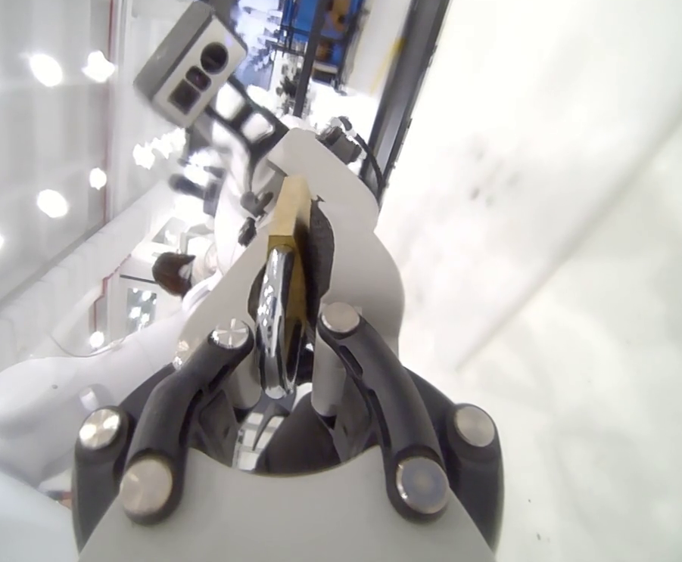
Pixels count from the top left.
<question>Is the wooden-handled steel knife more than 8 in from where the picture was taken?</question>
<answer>I can't answer that: there isn't a wooden-handled steel knife in the photo.</answer>
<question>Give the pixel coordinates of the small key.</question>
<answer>I can't tell, because I don't see any small key.</answer>
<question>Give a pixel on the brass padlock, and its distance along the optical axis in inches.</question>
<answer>[287, 212], 4.5 in</answer>
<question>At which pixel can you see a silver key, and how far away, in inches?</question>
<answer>I can't find the silver key in this picture.</answer>
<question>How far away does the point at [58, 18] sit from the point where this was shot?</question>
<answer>141.3 in.</answer>
